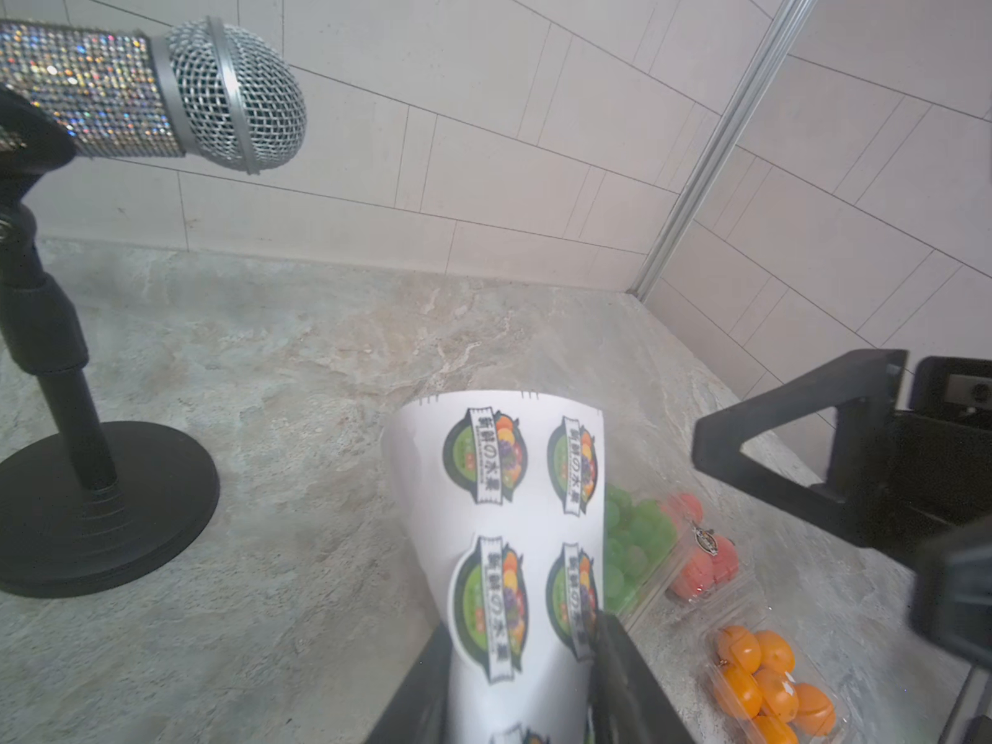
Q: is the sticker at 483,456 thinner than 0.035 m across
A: yes
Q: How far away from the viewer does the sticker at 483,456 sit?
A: 0.091 m
